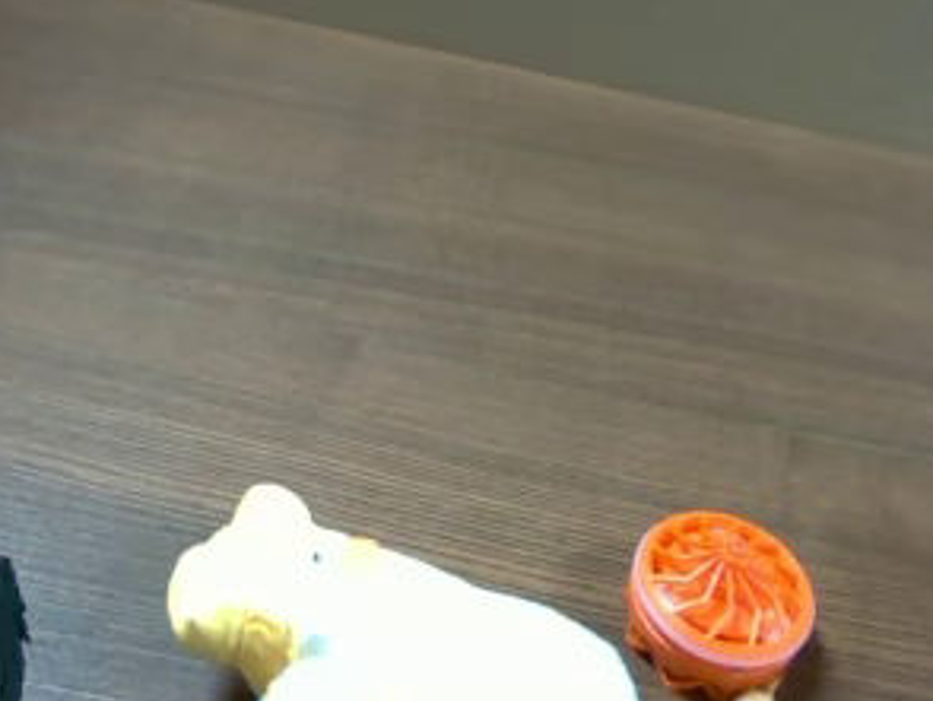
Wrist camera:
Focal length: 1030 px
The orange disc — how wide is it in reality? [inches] I'd estimate 2.0 inches.
